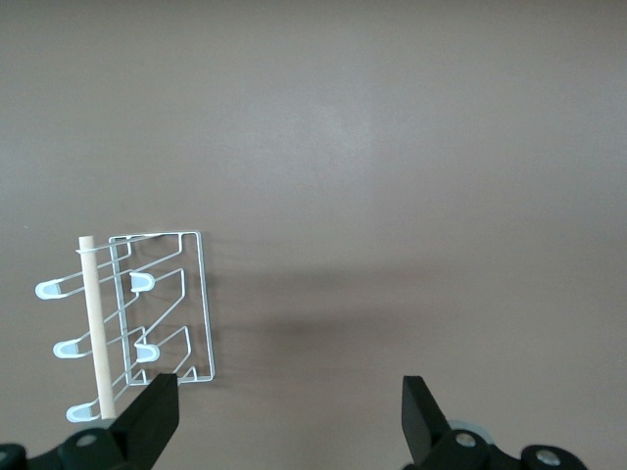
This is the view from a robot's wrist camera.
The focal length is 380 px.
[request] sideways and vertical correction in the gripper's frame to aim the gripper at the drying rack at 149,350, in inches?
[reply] Move 7.0 in to the left and 3.3 in down.
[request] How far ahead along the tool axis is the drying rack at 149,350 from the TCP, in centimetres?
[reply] The drying rack at 149,350: 25.2 cm.
